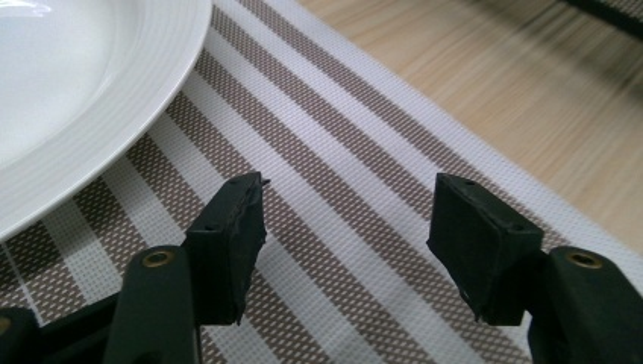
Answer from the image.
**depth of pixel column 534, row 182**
Its depth is about 13.1 cm.

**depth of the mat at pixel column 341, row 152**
Its depth is about 13.2 cm.

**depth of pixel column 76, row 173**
Its depth is about 8.3 cm.

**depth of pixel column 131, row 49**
Its depth is about 12.3 cm.

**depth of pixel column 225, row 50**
Its depth is about 15.8 cm.

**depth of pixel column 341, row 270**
Its depth is about 10.9 cm.

